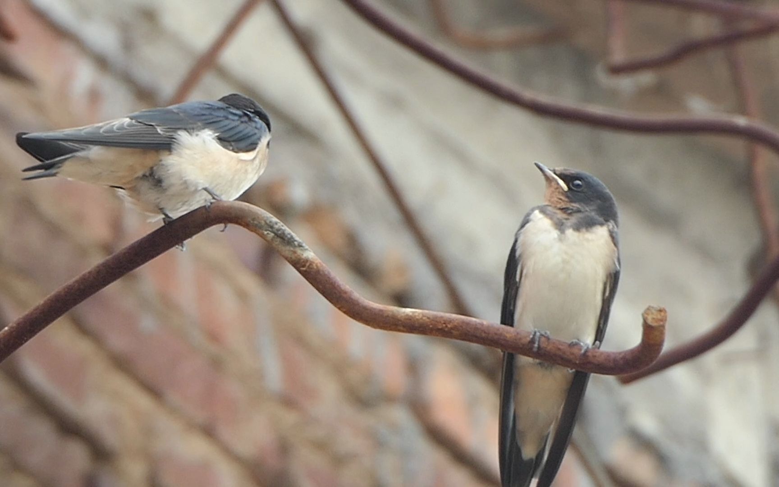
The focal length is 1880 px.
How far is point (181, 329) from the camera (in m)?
1.05
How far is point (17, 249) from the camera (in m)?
0.98
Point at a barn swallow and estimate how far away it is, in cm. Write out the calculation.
Location: (161, 154)
Edges: (25, 168), (266, 147)
Span in pixels = √((266 − 25)² + (168 − 147)²) = 242 px
Physical span ≈ 10.0 cm
Depth = focal length × physical span ÷ span in pixels = 1880 × 10.0 ÷ 242 = 77.7 cm
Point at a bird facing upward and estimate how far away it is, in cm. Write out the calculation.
Location: (559, 310)
Edges: (524, 485), (580, 172)
Span in pixels = √((580 − 524)² + (485 − 172)²) = 318 px
Physical span ≈ 17.1 cm
Depth = focal length × physical span ÷ span in pixels = 1880 × 17.1 ÷ 318 = 101.1 cm
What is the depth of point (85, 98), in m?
1.10
